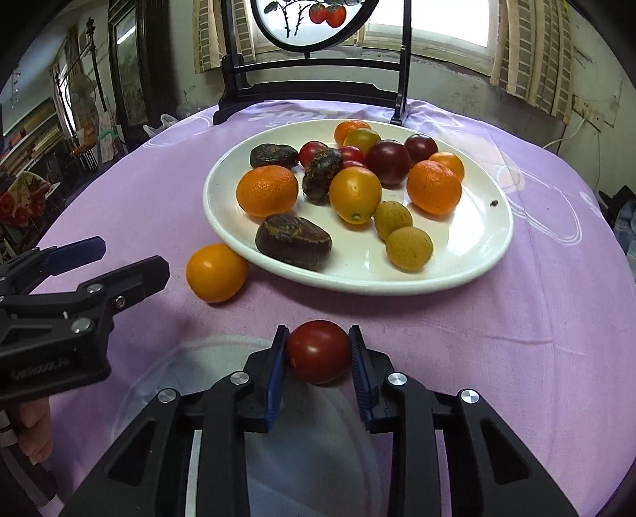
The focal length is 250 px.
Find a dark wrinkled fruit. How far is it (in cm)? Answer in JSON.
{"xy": [290, 239], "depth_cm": 12.2}
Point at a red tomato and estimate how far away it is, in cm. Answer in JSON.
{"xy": [318, 348], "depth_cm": 10.1}
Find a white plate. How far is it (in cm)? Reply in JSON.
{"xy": [473, 238], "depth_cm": 15.8}
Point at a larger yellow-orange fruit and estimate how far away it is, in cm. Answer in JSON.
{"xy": [268, 191], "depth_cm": 15.5}
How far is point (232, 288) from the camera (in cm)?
13.2
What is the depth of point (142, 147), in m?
0.333
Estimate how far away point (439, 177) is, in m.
0.156
